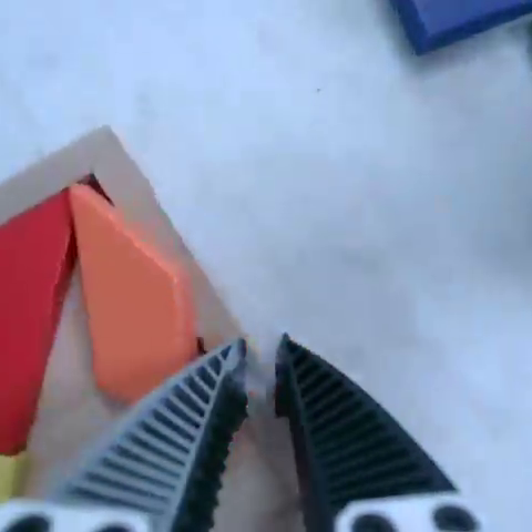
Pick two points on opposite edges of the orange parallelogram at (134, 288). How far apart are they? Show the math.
Actual size ≈ 2.7 cm
Opposite edges: (83, 296), (189, 280)
Size in pixels = √((189 − 83)² + (296 − 280)²) = 107 px
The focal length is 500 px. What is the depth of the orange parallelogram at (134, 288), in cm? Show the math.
Depth = focal length × actual size / size in pixels = 500 × 2.7 / 107 = 12.6 cm
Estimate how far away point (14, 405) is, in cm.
12.6
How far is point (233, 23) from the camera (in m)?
0.140
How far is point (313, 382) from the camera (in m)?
0.106
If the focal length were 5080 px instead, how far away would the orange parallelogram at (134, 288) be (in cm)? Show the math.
Depth = focal length × actual size / size in pixels = 5080 × 2.7 / 107 = 128.2 cm
